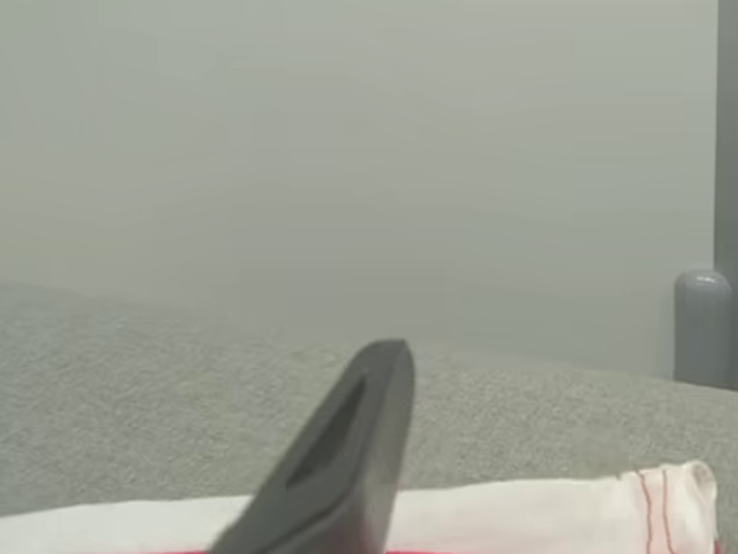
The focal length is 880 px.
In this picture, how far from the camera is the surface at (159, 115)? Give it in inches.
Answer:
29.4
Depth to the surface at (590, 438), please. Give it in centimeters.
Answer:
24.5
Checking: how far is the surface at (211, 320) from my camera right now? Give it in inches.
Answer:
14.2
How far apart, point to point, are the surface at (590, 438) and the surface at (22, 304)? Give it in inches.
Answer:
10.0
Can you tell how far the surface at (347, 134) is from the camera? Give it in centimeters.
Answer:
65.7
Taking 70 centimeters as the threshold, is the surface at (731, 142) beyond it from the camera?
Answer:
no
